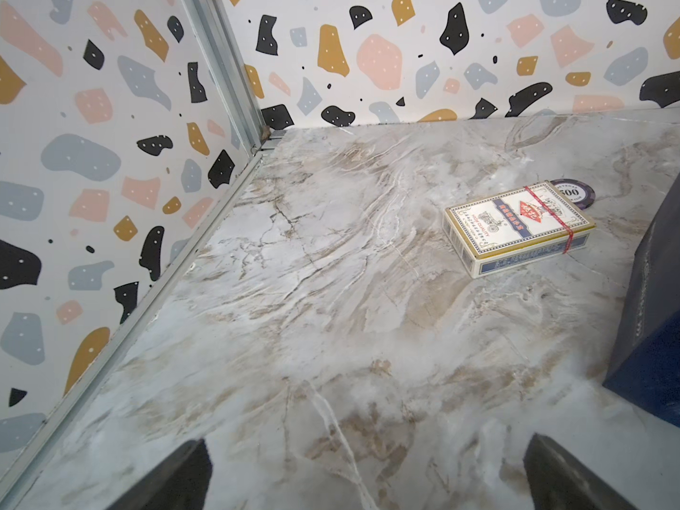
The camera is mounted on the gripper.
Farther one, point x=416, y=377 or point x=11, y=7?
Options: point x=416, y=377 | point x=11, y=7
point x=11, y=7
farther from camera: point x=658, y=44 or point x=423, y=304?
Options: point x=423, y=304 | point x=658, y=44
point x=658, y=44
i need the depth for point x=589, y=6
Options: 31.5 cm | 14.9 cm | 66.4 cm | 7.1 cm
31.5 cm
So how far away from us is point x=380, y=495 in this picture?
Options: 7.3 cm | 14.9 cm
14.9 cm
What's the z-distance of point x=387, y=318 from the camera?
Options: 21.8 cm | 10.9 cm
21.8 cm
